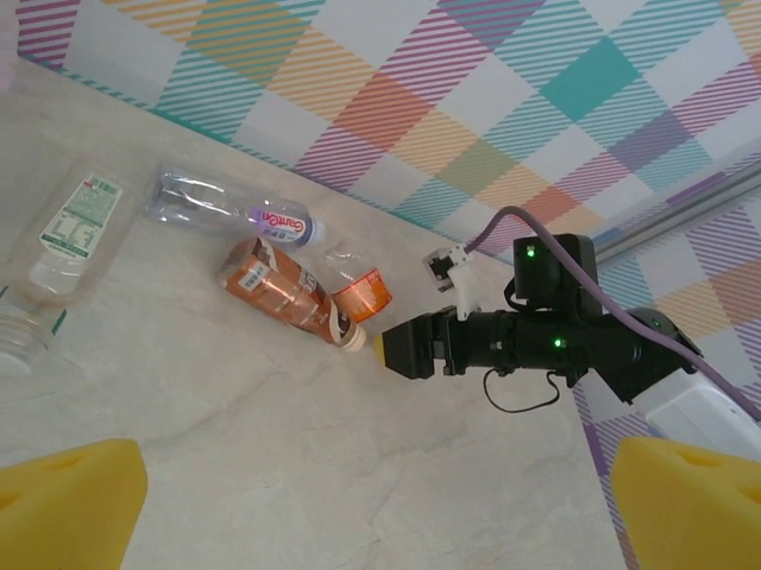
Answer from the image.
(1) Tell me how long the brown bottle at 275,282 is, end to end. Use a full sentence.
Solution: The longest visible dimension of the brown bottle at 275,282 is 6.6 in.
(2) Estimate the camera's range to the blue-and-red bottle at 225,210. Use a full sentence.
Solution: The picture puts the blue-and-red bottle at 225,210 at a depth of 17.4 in.
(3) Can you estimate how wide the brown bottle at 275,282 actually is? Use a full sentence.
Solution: The true width of the brown bottle at 275,282 is 2.1 in.
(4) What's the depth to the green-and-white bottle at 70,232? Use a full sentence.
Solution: The green-and-white bottle at 70,232 appears at a camera distance of 12.7 in.
